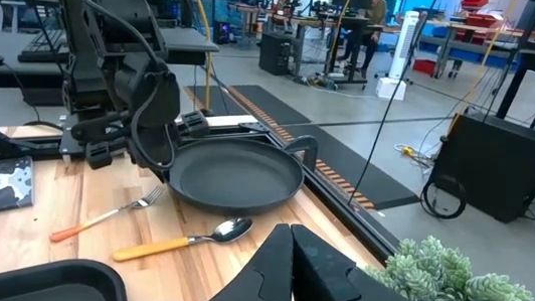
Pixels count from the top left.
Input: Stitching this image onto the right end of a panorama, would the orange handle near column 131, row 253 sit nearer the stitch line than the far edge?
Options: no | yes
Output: yes
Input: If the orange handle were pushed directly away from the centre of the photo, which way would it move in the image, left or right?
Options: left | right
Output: left
